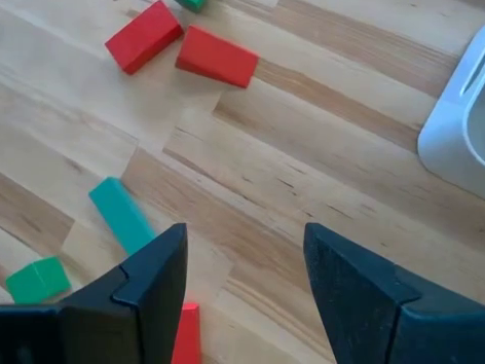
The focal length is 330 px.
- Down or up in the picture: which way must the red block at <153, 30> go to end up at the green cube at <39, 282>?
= down
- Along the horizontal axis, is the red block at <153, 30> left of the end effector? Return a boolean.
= true
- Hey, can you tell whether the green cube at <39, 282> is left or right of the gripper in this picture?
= left
